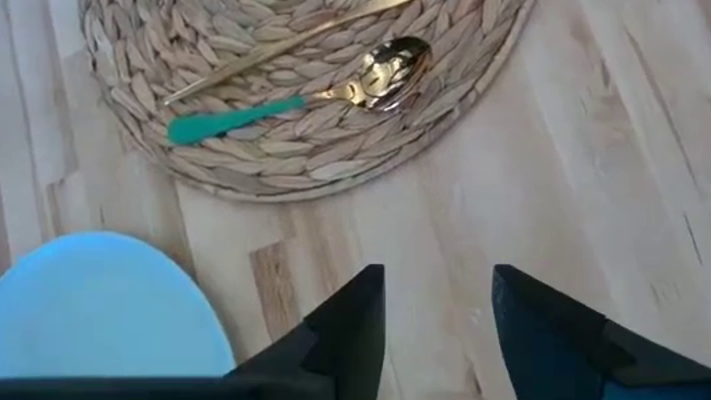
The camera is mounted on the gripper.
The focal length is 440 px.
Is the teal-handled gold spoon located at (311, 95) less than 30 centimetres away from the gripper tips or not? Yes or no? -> Yes
